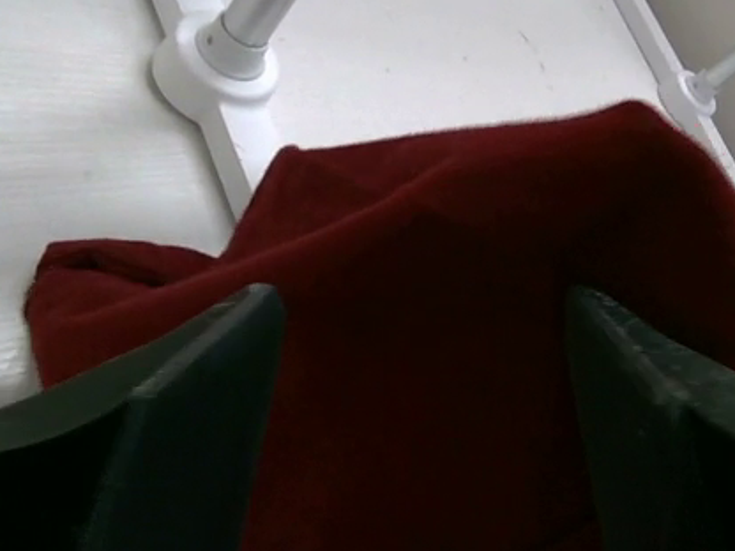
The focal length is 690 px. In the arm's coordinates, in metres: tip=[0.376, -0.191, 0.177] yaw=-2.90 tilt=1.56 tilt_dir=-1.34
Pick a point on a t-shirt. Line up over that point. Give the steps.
T-shirt: at (458, 232)
Where the gripper would land: (376, 330)
Error right in the picture ≈ 0.003 m
Error up in the picture ≈ 0.011 m
Picture right, in the arm's axes = (cos(yaw), sin(yaw)) = (cos(-2.90), sin(-2.90)) = (-0.971, -0.239)
Picture up, in the arm's axes = (-sin(yaw), cos(yaw)) = (0.239, -0.971)
Move = error right × picture right + error up × picture up = 0.003 × (-0.971, -0.239) + 0.011 × (0.239, -0.971) = (0.000, -0.011) m
Goal = tip + move = (0.376, -0.191) + (0.000, -0.011) = (0.376, -0.202) m
Distance to move = √(0.000² + (-0.011)²) = 0.011 m
Already lined up (within 0.02 m)? 0.011 < 0.02, so yes
